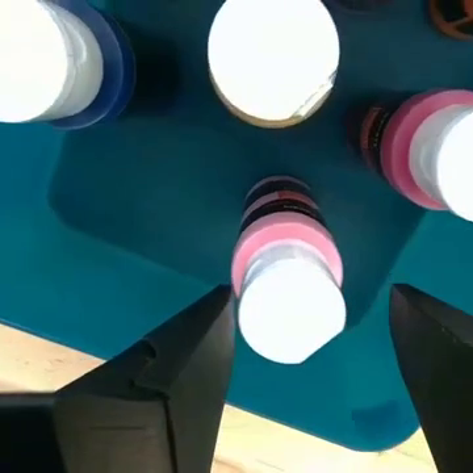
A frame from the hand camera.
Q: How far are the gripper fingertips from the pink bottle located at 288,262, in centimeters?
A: Approx. 1.5 centimeters.
